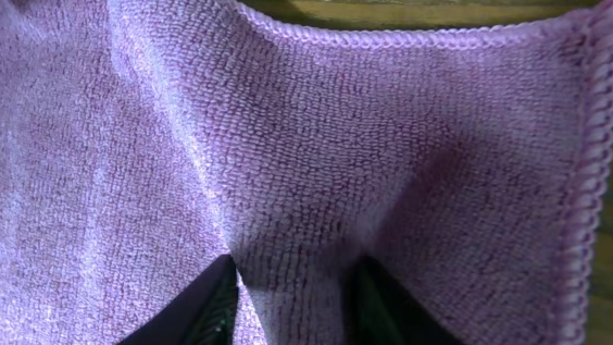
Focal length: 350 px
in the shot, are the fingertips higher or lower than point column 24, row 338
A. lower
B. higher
B.
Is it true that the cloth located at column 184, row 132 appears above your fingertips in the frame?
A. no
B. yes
B.
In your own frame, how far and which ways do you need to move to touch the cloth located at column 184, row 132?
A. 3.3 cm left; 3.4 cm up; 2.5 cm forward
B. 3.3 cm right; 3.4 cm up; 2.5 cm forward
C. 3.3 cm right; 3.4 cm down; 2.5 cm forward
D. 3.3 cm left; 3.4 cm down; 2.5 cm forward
A.
